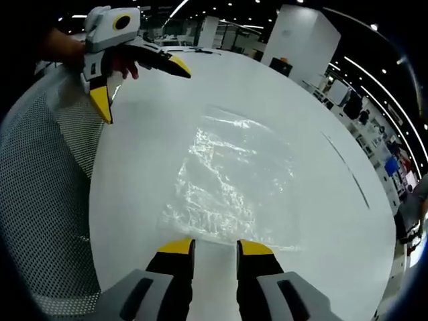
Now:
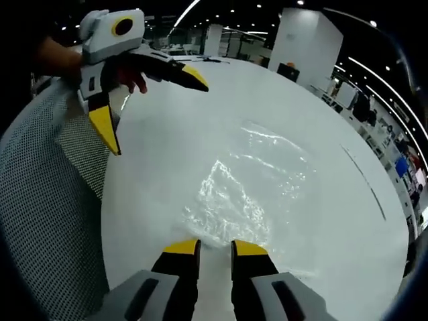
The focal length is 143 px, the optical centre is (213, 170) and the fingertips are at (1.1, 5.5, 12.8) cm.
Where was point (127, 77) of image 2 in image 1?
[121, 64]
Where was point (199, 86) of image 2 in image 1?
[183, 74]
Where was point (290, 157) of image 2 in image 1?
[271, 145]
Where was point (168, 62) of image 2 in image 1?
[158, 53]
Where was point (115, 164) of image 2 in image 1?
[107, 138]
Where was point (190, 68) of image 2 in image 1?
[176, 58]
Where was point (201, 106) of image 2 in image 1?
[187, 92]
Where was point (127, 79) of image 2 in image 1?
[121, 66]
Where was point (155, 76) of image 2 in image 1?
[146, 64]
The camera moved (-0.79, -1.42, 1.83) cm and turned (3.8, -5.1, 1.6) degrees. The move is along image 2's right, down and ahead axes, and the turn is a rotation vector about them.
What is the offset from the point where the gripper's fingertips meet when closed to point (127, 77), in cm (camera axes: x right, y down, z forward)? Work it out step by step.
Match in image 1: (121, 64)
Lens distortion: too large to triangulate
Depth ≈ 15.7 cm
Right of the camera ≈ -13.7 cm
Down from the camera ≈ -14.8 cm
Offset = (right, down, depth) - fingertips = (-13.7, -14.8, 15.7) - (1.1, 5.5, 12.8) = (-14.8, -20.3, 2.9) cm
Between the fingers? no
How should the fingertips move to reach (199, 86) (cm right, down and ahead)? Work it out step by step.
Match in image 1: (183, 74)
Lens distortion: too large to triangulate
Depth ≈ 17.6 cm
Right of the camera ≈ -2.0 cm
Down from the camera ≈ -11.9 cm
Offset = (right, down, depth) - fingertips = (-2.0, -11.9, 17.6) - (1.1, 5.5, 12.8) = (-3.1, -17.4, 4.8) cm
Between the fingers? no
